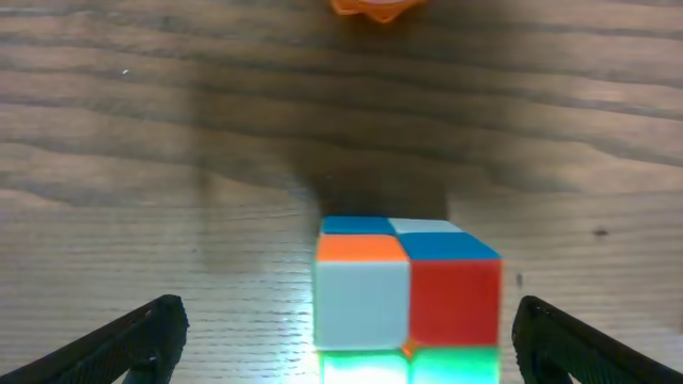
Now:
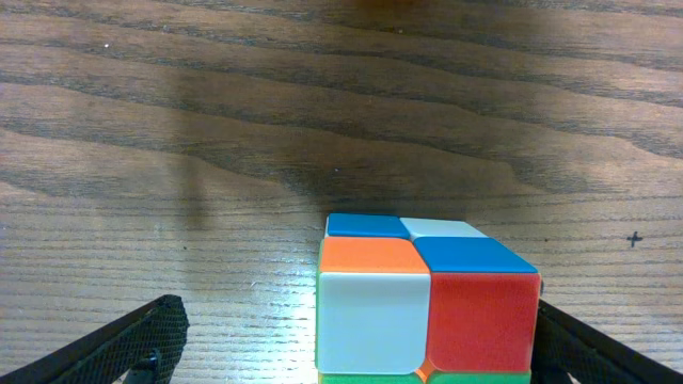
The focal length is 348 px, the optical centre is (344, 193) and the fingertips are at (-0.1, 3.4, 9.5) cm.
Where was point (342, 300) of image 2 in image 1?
[335, 287]
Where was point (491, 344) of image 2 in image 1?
[463, 320]
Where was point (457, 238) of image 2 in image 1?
[436, 233]
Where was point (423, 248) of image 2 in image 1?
[405, 241]
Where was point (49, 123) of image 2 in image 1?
[74, 140]
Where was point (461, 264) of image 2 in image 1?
[436, 253]
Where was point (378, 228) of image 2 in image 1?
[367, 227]
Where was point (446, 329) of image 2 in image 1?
[424, 308]
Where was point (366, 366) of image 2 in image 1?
[356, 342]
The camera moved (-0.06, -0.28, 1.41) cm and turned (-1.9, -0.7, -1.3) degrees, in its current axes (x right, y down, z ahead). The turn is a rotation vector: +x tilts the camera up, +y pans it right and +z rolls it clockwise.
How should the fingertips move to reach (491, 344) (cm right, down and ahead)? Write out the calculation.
Match in image 1: (463, 320)
Lens distortion: small
Without the rotation = (463, 320) rotated by (1.9, 0.7, 1.3) degrees = (464, 310)
Disparity in y = 310 − 344 = -34 px
Pixels from centre = 310 − 193 = 117 px
Depth = (focal length × move down − pixels from centre × move ahead) ÷ disparity = (348 × (-0.28) − 117 × 1.41) ÷ (-34) = (-97.44 − 164.97) ÷ (-34) = -262.41 ÷ (-34) = 7.7 cm
Right of the camera = (x − centre x) × depth ÷ focal length = (491 − 344) × 7.7 ÷ 348 = 3.3 cm
Down from the camera = (y − centre y) × depth ÷ focal length = (344 − 193) × 7.7 ÷ 348 = 3.3 cm
Offset = (right, down, depth) − fingertips = (3.3, 3.3, 7.7) − (-0.1, 3.4, 9.5) = (3.4, -0.1, -1.8) cm
Would closing now pinch that exact spot? maybe
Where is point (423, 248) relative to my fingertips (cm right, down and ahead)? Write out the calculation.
Match in image 1: (405, 241)
Lens distortion: small
Without the rotation = (405, 241) rotated by (1.9, 0.7, 1.3) degrees = (408, 231)
Disparity in y = 231 − 248 = -17 px
Pixels from centre = 231 − 193 = 38 px
Depth = (focal length × move down − pixels from centre × move ahead) ÷ disparity = (348 × (-0.28) − 38 × 1.41) ÷ (-17) = (-97.44 − 53.58) ÷ (-17) = -151.02 ÷ (-17) = 8.9 cm
Right of the camera = (x − centre x) × depth ÷ focal length = (423 − 344) × 8.9 ÷ 348 = 2.0 cm
Down from the camera = (y − centre y) × depth ÷ focal length = (248 − 193) × 8.9 ÷ 348 = 1.4 cm
Offset = (right, down, depth) − fingertips = (2.0, 1.4, 8.9) − (-0.1, 3.4, 9.5) = (2.1, -2.0, -0.6) cm
Would closing now pinch that exact spot? no
